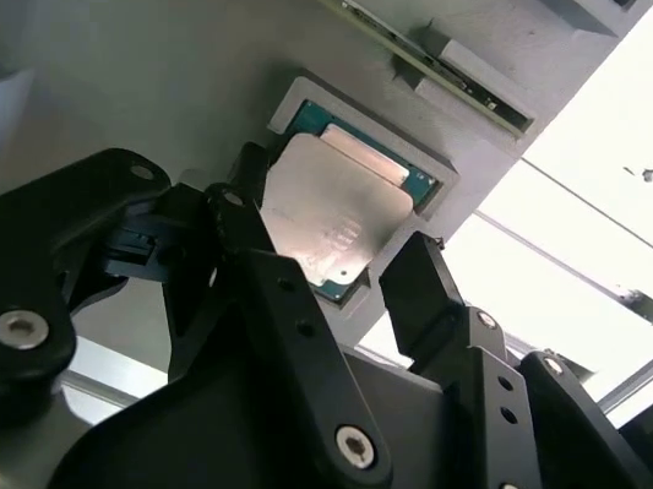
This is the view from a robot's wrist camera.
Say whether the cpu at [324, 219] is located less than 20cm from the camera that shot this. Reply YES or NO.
YES
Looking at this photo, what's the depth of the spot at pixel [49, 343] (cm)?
6.0cm
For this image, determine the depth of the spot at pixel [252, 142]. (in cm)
15.0cm
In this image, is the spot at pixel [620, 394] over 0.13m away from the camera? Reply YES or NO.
YES
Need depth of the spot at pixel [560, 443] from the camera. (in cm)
9.7cm
